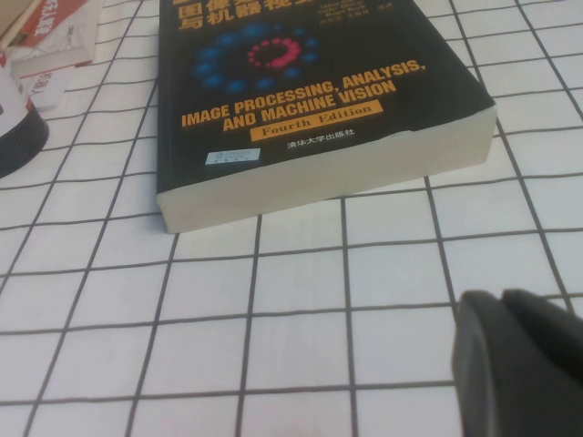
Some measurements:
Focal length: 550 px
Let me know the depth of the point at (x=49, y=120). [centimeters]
43.5
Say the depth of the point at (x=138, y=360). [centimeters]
26.5
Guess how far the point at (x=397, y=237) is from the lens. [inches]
11.3
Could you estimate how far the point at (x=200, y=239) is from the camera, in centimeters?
31.5
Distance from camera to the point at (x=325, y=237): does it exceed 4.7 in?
Yes.
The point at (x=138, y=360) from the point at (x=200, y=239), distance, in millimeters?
79
